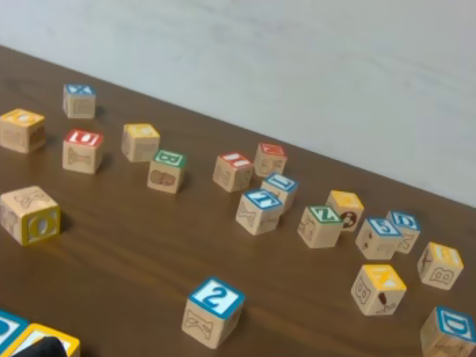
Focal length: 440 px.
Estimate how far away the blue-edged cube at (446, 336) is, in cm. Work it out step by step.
Real size ≈ 4.1 cm
Edges: (422, 329), (475, 345)
Size in the image = sqrt((475 - 422)^2 + (345 - 329)^2) = 55 px
Depth = focal length * real size / size in the image = 440 * 4.1 / 55 = 32.8 cm
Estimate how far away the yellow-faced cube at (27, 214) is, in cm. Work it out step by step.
Real size ≈ 4.3 cm
Edges: (2, 222), (58, 206)
Size in the image = sqrt((58 - 2)^2 + (222 - 206)^2) = 58 px
Depth = focal length * real size / size in the image = 440 * 4.3 / 58 = 32.6 cm
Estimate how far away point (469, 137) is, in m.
0.57
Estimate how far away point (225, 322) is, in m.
0.29
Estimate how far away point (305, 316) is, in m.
0.35
